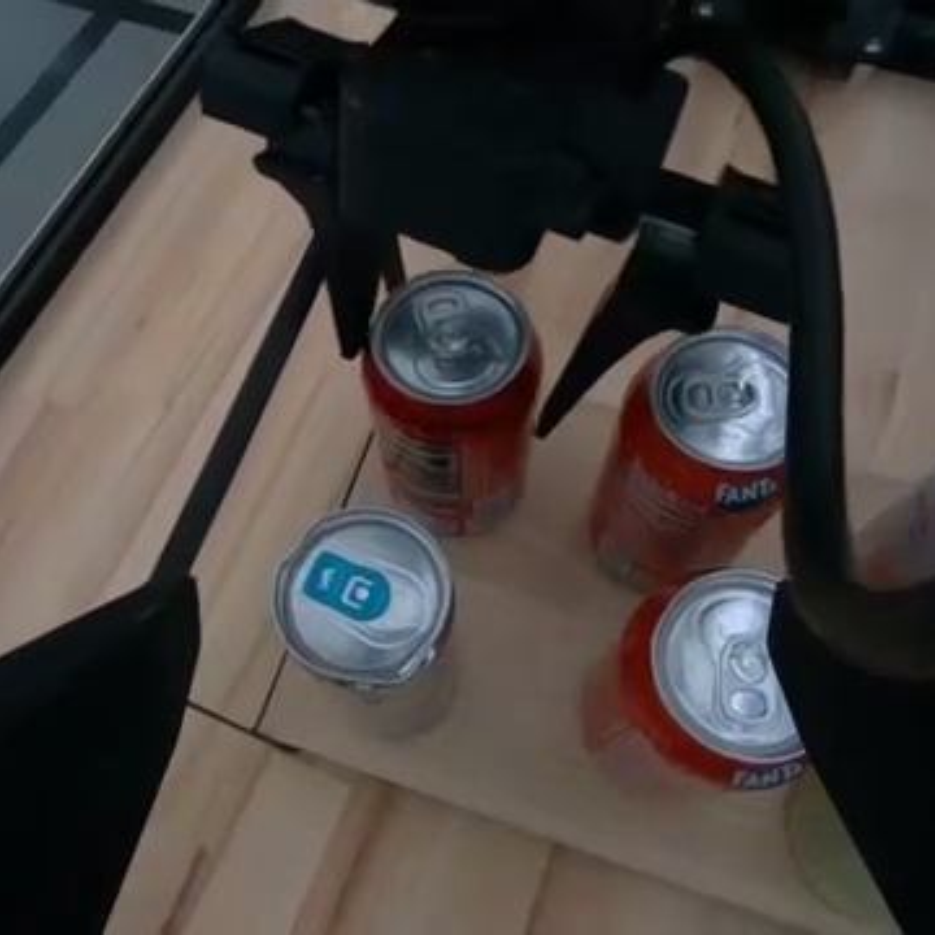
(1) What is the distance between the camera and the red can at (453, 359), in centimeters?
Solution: Close to 28.5 cm.
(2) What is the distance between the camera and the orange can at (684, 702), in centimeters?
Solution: Close to 23.4 cm.
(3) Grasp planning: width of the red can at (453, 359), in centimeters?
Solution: Approximately 5.6 cm.
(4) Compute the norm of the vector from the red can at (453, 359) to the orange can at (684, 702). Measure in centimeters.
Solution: It comes to 13.0 cm.
